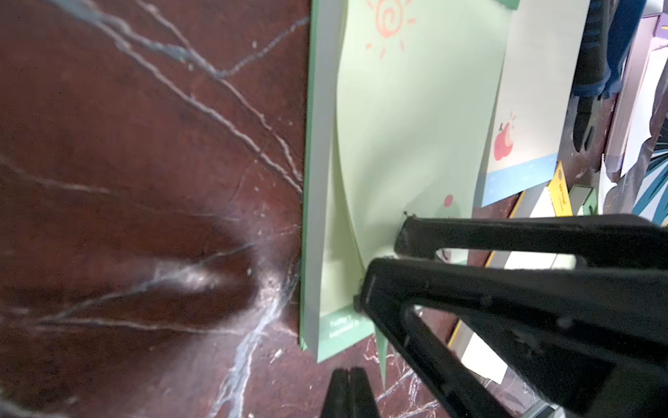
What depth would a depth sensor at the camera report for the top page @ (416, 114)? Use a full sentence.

The distance between the camera and the top page @ (416, 114) comes out to 0.111 m.

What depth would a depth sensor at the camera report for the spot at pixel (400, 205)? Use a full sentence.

The distance between the camera and the spot at pixel (400, 205) comes out to 0.120 m.

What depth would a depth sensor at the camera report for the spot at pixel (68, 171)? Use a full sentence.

The distance between the camera and the spot at pixel (68, 171) comes out to 0.070 m.

